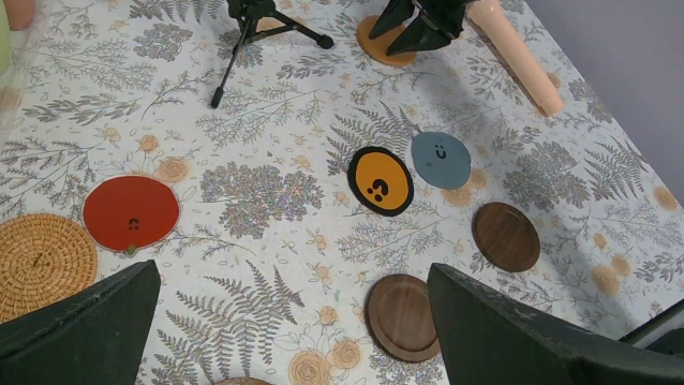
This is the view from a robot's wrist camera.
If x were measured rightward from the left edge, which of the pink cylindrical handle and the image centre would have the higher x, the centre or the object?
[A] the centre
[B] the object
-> [B] the object
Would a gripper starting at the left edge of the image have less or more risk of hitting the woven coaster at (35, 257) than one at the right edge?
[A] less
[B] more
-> [B] more
